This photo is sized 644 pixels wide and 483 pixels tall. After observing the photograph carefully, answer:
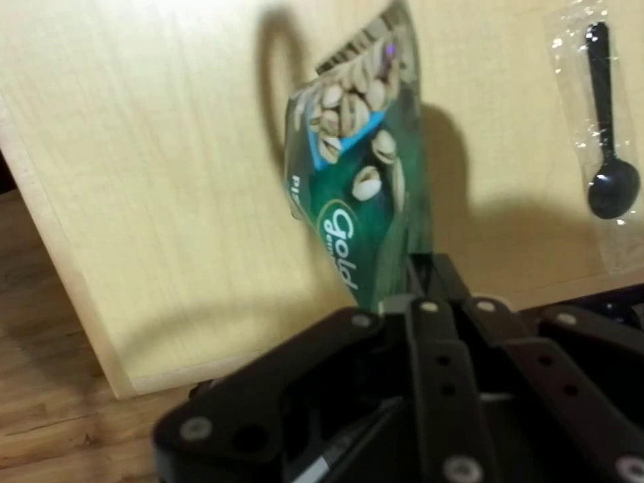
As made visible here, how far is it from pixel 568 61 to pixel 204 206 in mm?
271

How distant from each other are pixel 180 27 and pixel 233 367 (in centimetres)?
25.8

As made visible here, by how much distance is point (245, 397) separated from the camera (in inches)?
3.72

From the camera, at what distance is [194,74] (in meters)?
0.334

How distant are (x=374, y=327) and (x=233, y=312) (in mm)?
288

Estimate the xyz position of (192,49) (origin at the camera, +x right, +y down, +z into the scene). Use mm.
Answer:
(-85, -126, 329)

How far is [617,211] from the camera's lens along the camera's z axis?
35.0cm

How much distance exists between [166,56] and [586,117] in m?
0.289

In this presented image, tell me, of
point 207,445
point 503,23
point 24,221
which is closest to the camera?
point 207,445

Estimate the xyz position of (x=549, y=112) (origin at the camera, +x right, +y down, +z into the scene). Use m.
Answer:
(0.158, -0.090, 0.335)

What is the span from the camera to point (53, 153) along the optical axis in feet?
1.161

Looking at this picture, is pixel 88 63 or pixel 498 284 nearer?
pixel 88 63

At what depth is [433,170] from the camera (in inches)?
13.84

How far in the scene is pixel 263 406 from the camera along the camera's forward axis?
0.092 meters

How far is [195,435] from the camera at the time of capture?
8.5 cm

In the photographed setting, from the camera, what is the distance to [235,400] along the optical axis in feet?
0.307

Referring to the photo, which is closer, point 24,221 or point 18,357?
point 24,221

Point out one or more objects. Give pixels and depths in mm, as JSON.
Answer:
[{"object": "table", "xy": [179, 234], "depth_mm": 372}, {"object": "wrapped black spoon", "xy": [608, 147], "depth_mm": 340}]
